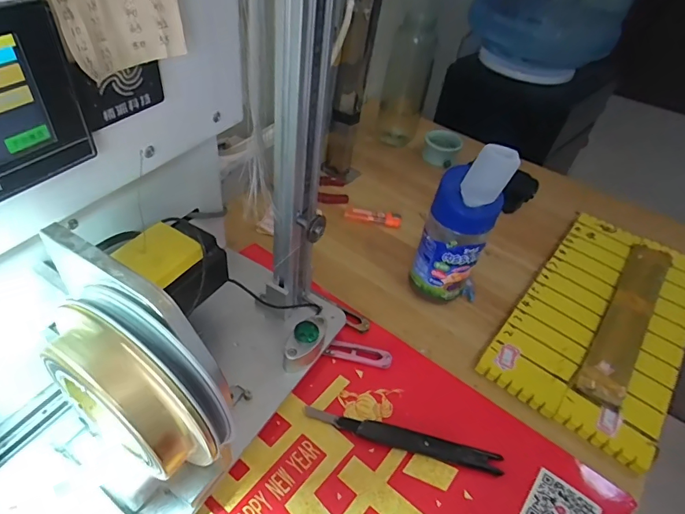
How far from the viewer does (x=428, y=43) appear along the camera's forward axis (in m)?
0.679

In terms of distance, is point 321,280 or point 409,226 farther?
point 409,226

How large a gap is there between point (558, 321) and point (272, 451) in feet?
1.146

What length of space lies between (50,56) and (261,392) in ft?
0.960

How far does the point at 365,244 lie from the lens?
1.888 ft

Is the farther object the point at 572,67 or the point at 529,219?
the point at 572,67

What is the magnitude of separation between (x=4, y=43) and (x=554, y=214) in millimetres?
679

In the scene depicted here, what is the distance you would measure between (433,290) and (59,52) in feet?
1.319

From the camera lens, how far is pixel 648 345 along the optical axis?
49.6 centimetres

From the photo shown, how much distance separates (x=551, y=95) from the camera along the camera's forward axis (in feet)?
2.820

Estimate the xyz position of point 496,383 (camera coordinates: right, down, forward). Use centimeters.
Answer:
(15.5, 12.9, 44.5)

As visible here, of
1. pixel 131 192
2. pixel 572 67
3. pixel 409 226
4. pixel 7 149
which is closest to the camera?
pixel 7 149

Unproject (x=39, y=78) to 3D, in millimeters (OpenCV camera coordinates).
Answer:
(-156, -91, 213)

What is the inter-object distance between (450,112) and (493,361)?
654mm

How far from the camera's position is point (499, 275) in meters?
0.565

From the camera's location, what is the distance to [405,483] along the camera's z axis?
36.4 centimetres

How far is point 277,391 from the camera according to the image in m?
0.385

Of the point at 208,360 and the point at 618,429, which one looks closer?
the point at 208,360

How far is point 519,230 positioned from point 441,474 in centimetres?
38.9

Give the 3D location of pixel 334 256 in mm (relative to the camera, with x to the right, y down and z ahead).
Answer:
(-11, 1, 552)

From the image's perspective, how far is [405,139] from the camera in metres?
0.772

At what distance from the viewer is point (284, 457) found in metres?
0.357

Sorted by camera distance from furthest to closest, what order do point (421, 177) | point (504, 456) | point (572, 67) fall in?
point (572, 67) → point (421, 177) → point (504, 456)
